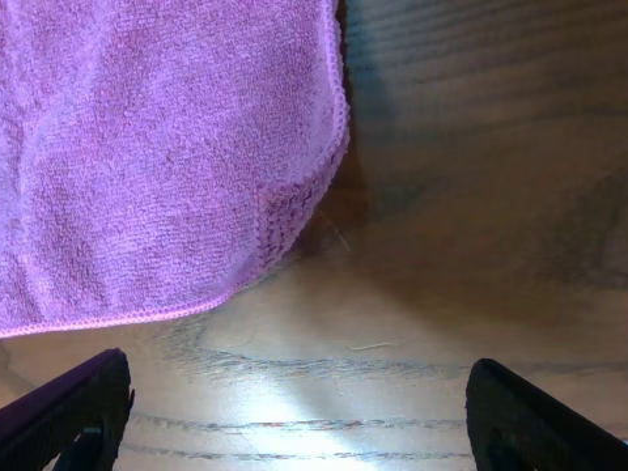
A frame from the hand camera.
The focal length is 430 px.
- tool-frame planar end effector move to the lilac cloth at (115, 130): Left by 7.3 centimeters, up by 3.8 centimeters.
- distance camera to the lilac cloth: 17.0 centimeters.
